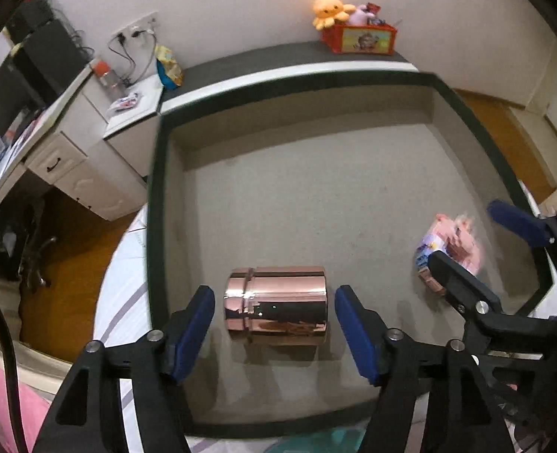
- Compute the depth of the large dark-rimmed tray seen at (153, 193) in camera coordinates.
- About 138 millimeters.
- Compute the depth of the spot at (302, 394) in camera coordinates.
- About 120 millimeters.
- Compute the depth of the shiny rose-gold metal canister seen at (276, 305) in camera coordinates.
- About 103 millimeters.
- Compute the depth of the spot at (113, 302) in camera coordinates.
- About 160 millimeters.
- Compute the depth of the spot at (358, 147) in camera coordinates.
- About 190 millimeters.
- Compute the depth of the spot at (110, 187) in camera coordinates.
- About 808 millimeters.
